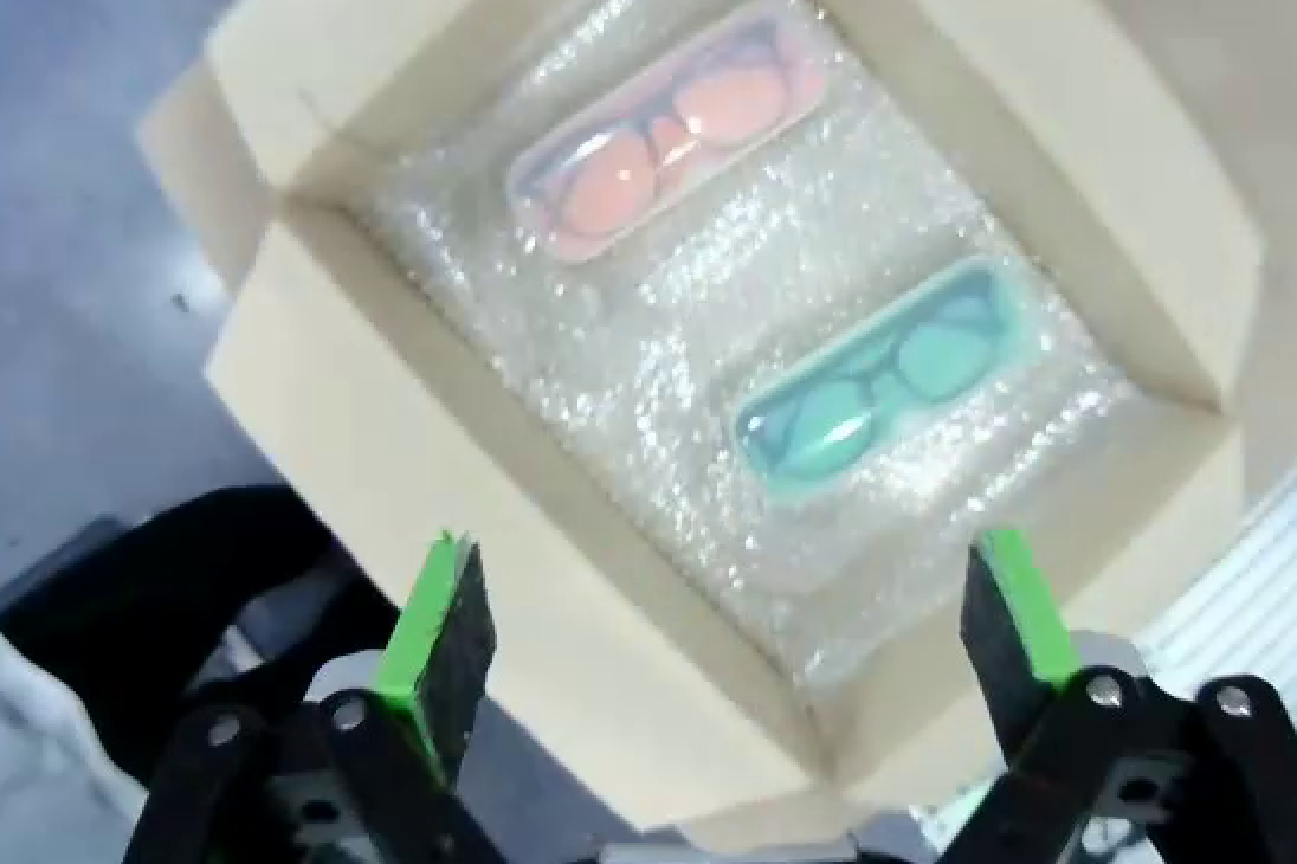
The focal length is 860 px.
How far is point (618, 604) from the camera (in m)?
0.337
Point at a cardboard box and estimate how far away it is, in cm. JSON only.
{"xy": [377, 31], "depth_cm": 33.0}
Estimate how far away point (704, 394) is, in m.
0.423
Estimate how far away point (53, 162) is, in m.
1.353
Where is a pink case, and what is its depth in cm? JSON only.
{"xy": [746, 76], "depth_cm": 41.6}
